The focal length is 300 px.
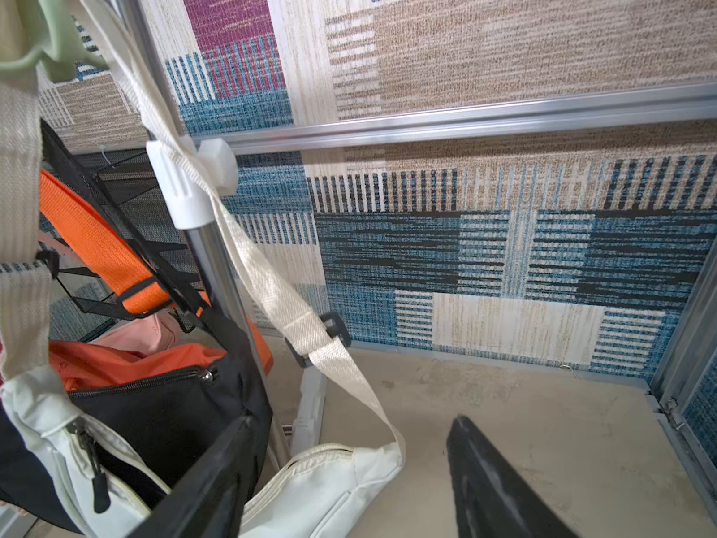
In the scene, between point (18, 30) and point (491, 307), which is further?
point (491, 307)

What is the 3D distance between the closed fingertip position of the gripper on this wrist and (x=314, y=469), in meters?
0.20

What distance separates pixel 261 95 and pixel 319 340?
1.374 ft

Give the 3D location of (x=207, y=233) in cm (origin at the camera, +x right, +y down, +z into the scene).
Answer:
(-10.3, -2.3, 20.3)

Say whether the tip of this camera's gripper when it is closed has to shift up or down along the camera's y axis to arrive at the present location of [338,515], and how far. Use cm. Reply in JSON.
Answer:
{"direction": "down", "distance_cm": 15.2}

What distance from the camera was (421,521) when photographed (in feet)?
1.17

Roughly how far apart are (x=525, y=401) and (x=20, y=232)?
578 mm

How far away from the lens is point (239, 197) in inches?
22.79

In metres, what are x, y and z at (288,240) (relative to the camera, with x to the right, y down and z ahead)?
(-0.140, -0.053, 0.597)

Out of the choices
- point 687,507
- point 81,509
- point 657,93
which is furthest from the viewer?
point 687,507

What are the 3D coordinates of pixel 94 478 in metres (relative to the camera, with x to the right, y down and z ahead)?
(-0.171, 0.126, 0.192)

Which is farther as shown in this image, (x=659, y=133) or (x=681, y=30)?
(x=659, y=133)

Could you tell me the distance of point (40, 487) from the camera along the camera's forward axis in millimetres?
253

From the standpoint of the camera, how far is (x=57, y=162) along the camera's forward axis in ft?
0.61

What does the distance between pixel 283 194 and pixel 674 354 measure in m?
0.65

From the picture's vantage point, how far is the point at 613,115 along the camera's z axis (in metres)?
0.31

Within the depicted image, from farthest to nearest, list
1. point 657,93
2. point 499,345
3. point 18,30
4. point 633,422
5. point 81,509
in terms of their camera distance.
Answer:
point 499,345 → point 633,422 → point 657,93 → point 81,509 → point 18,30

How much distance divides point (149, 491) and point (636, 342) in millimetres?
638

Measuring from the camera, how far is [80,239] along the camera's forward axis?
0.745 feet

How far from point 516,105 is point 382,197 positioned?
218 millimetres

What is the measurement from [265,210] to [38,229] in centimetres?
41.1

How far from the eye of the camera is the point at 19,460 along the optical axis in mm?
248

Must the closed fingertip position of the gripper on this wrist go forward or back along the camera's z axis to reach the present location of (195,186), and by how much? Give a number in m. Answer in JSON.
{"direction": "forward", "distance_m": 0.090}

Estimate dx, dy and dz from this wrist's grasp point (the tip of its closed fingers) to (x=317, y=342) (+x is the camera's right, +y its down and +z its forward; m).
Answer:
(-0.026, -0.004, 0.105)

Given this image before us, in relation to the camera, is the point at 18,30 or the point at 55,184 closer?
the point at 18,30

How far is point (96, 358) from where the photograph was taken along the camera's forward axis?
0.33m

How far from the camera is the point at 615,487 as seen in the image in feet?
1.20
